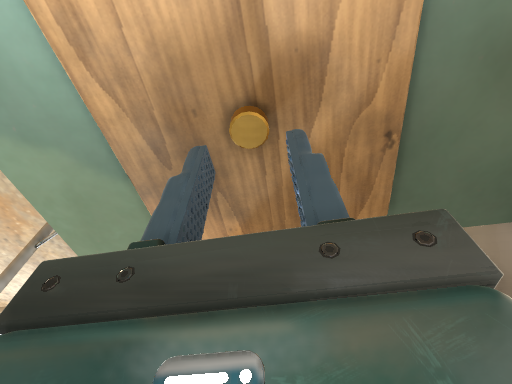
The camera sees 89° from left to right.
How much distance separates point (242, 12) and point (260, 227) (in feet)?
0.599

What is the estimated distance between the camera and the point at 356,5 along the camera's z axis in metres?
0.153

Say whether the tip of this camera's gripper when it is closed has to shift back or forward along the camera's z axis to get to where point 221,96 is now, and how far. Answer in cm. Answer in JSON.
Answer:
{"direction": "forward", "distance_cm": 3.4}

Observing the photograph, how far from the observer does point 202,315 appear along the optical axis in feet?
0.174

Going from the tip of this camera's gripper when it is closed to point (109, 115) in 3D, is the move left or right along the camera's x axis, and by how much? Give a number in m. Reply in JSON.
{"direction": "left", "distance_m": 0.105}

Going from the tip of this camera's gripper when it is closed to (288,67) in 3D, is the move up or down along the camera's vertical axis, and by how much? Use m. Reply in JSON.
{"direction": "up", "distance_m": 0.061}

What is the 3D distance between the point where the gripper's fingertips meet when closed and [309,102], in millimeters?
71

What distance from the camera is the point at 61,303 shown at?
6.2 cm

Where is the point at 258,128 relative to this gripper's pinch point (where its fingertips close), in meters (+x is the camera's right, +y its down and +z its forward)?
(0.006, -0.021, 0.026)

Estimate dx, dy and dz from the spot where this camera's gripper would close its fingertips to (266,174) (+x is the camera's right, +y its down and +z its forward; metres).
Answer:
(0.013, 0.007, 0.076)

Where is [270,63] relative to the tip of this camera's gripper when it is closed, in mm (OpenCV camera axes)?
(14, -63, 21)

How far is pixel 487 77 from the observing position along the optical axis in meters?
0.191

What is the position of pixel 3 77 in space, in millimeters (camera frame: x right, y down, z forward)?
(-183, -83, 188)

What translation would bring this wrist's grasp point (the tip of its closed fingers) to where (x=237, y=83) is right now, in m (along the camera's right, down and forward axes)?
(-0.009, -0.053, 0.029)

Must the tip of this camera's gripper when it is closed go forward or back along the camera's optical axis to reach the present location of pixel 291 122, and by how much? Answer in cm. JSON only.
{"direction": "forward", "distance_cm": 4.7}

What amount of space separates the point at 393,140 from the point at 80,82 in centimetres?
23.5

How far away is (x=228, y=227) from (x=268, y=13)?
18.5 cm

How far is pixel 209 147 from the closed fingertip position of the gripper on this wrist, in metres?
0.069

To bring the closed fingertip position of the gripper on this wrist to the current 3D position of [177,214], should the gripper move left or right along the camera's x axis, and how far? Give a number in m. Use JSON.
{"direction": "left", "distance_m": 0.027}

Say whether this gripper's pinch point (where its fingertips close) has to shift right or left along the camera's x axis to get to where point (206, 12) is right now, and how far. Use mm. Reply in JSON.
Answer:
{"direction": "left", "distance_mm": 25}
